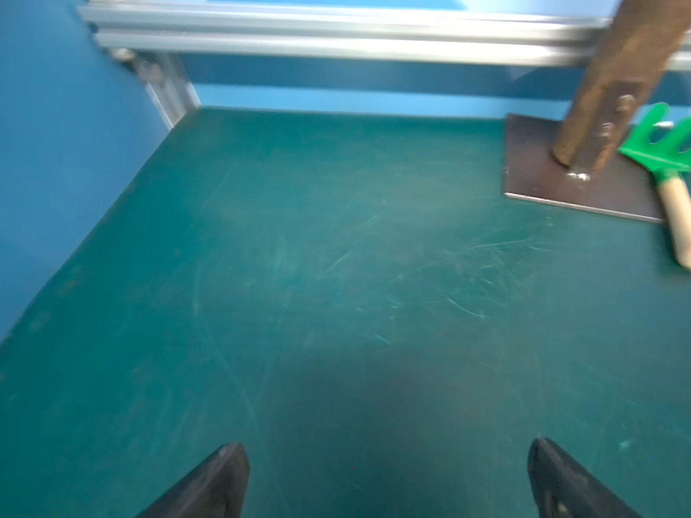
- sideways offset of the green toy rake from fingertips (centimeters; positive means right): +26.4
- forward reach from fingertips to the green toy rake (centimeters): 22.7
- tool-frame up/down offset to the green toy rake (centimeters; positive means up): +5.8
